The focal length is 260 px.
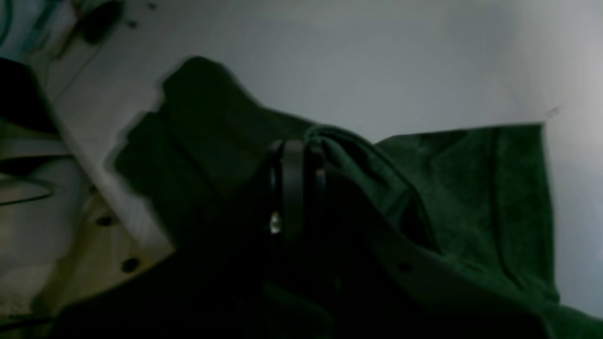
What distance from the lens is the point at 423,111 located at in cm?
20.8

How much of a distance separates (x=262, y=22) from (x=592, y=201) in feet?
1.175

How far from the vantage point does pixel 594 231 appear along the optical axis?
0.482 ft

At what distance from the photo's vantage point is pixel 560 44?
18.4 cm

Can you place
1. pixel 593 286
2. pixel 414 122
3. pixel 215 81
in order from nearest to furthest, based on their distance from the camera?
1. pixel 593 286
2. pixel 414 122
3. pixel 215 81

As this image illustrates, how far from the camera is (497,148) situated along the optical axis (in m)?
0.169

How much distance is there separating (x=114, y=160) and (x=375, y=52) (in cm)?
36.2

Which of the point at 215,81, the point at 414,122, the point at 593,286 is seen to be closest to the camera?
the point at 593,286

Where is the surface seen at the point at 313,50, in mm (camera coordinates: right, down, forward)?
(12, -130, 280)

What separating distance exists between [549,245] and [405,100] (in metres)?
0.136

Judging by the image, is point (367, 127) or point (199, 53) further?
point (199, 53)

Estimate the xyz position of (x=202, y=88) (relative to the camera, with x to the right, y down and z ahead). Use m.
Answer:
(-0.128, -0.105, 0.331)

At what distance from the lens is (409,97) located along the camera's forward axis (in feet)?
0.714

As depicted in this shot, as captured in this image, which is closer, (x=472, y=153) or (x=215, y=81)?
(x=472, y=153)

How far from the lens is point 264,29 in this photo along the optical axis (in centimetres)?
32.6

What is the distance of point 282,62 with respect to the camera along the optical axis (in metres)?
0.293

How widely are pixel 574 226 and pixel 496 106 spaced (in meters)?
0.090

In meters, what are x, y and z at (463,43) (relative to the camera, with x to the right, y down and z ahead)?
(0.134, -0.105, 0.213)

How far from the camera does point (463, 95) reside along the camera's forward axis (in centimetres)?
20.0

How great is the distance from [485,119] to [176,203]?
0.299 m

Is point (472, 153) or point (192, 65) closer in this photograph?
point (472, 153)

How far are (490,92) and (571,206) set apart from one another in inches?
3.63

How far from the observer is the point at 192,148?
299 mm
